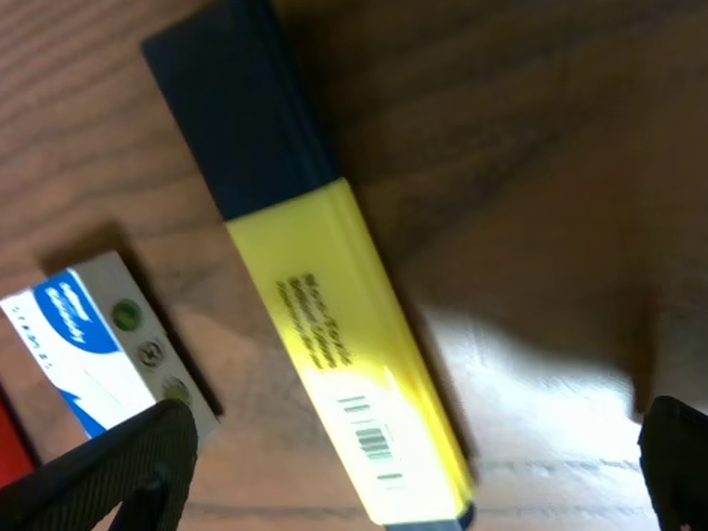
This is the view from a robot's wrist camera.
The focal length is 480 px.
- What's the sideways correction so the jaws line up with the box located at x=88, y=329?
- left by 7.2 centimeters
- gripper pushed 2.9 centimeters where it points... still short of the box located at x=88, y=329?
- no
